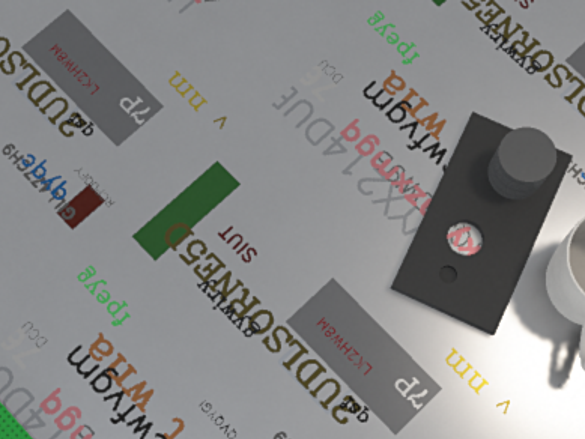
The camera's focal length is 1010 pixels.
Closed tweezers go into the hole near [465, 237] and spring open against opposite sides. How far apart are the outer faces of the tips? 3 cm
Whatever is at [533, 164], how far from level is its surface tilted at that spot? 0 degrees
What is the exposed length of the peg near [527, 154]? 4 cm
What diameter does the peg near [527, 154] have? 4 cm
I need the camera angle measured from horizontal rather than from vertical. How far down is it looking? 74 degrees
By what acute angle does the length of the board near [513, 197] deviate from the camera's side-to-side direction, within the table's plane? 64 degrees
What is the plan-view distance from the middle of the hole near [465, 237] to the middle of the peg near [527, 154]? 7 cm
